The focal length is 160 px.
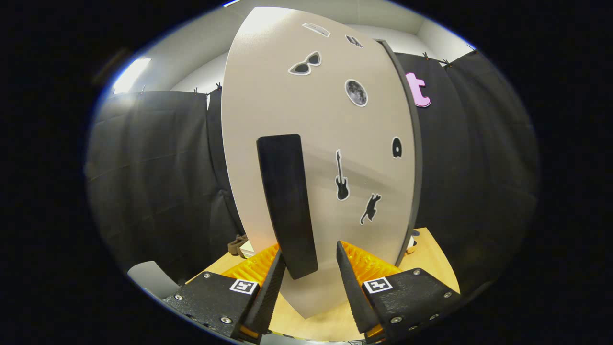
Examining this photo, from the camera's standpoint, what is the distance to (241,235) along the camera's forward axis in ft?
3.629

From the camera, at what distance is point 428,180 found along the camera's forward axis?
0.740 m

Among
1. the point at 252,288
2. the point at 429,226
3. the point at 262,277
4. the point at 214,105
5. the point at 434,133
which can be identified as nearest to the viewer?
the point at 252,288

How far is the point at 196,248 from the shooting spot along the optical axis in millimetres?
829

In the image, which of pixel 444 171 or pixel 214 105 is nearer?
pixel 444 171

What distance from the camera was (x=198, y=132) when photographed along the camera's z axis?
0.922 metres

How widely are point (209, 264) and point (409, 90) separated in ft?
5.196

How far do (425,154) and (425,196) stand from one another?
0.286m

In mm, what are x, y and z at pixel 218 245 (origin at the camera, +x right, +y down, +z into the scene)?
(-728, 599, 964)

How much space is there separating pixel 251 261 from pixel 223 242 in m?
1.210

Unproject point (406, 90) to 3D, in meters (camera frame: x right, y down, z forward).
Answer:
(0.213, -0.226, 0.246)

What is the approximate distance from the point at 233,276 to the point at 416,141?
1.252 feet

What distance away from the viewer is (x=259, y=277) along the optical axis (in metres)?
0.082

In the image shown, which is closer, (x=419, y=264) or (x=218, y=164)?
(x=419, y=264)

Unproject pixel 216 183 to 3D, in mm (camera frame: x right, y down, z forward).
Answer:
(-713, 39, 1025)

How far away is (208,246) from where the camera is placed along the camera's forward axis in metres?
0.905

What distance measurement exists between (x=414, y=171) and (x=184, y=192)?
48.92 inches

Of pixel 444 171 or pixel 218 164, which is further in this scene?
pixel 218 164

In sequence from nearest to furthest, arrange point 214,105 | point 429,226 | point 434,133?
point 434,133
point 429,226
point 214,105

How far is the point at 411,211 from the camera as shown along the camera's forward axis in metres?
0.311

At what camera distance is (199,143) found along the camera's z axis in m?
0.933

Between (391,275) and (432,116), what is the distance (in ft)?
3.334

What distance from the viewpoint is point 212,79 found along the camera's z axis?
36.51 inches
